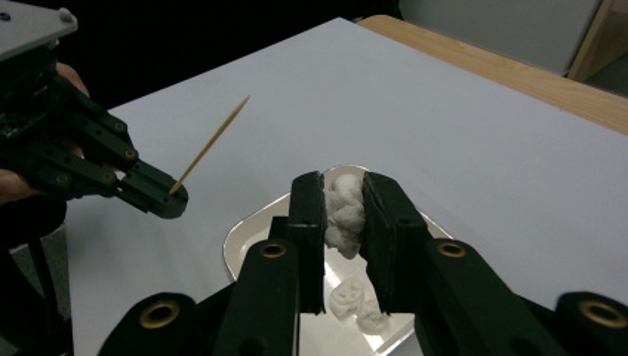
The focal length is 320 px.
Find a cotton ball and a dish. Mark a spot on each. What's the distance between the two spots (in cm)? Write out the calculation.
Cotton ball: at (372, 319), depth ~ 21.9 cm
Dish: at (332, 337), depth ~ 21.8 cm
Difference across the image ~ 3.0 cm
Depth difference = 21.9 - 21.8 = 0.1 cm
Straight-line distance = sqrt(difference across the image**2 + depth difference**2) = sqrt(3.0**2 + 0.1**2) = 3.0 cm
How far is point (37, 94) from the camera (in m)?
0.19
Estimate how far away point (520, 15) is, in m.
1.24
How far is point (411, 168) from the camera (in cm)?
31.7
